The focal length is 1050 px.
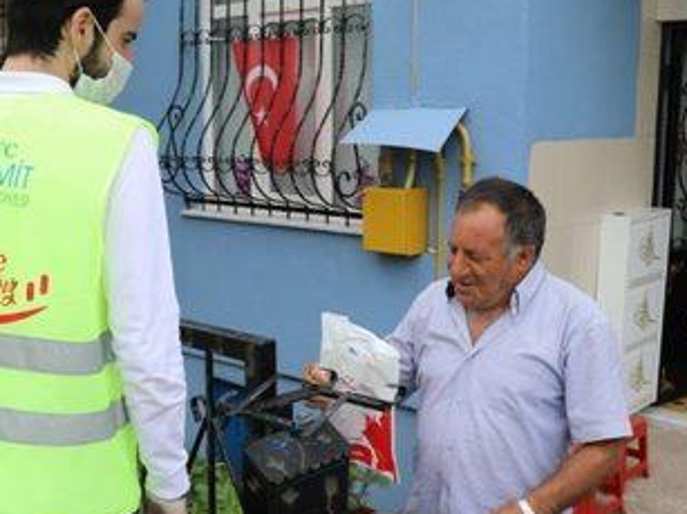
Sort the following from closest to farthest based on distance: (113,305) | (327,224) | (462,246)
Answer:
(113,305) < (462,246) < (327,224)

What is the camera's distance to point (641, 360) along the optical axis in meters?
6.02

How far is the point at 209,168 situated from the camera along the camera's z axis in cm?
695

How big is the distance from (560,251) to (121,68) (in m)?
3.71

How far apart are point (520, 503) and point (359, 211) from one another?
360 centimetres

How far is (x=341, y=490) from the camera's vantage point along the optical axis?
2424 millimetres

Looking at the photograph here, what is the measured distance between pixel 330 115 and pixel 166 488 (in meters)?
4.48

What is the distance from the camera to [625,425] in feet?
8.18

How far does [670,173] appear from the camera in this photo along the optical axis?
6.31 m

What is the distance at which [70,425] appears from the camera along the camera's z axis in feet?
6.09

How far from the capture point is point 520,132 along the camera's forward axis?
516 centimetres

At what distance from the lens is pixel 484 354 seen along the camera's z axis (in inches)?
103

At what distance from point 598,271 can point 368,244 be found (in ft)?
4.15

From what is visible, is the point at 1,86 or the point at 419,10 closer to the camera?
the point at 1,86

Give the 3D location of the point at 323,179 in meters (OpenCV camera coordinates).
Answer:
(-0.13, -0.46, 6.43)

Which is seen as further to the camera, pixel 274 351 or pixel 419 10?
pixel 419 10

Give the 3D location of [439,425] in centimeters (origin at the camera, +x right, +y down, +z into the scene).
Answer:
(25, 43, 268)

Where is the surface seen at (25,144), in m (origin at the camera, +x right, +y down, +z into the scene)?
(-0.56, -0.20, 1.84)

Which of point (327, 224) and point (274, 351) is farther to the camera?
point (327, 224)

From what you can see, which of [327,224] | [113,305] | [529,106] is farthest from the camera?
[327,224]

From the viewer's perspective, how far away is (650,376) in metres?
6.15

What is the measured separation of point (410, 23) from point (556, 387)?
3359 millimetres

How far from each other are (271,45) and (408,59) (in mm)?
1225
